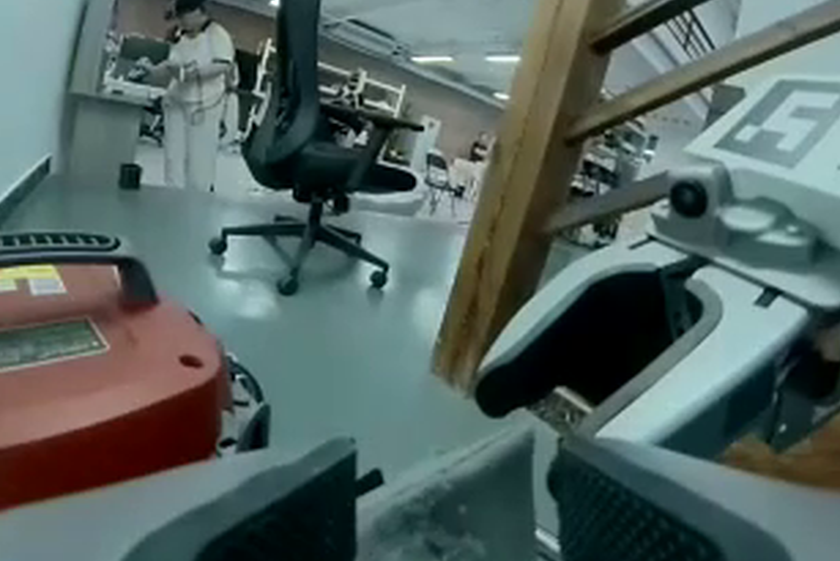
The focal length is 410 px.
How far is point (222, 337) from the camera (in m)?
0.915
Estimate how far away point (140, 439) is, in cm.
13.4
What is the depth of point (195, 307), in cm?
100.5
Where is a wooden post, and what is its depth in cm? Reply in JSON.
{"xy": [556, 83], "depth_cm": 85.7}
